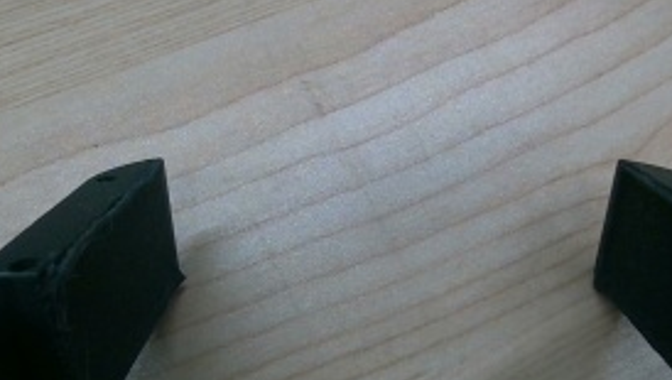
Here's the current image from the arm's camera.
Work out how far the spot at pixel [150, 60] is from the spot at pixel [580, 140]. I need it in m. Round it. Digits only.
0.10
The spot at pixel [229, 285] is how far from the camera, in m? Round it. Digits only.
0.10
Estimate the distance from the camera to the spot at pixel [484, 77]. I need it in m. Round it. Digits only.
0.12
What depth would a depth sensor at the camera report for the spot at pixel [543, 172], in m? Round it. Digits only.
0.11
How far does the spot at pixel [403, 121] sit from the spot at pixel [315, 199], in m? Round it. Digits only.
0.03
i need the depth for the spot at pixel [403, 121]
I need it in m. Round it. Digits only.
0.11
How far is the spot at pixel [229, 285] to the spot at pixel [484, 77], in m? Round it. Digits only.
0.07
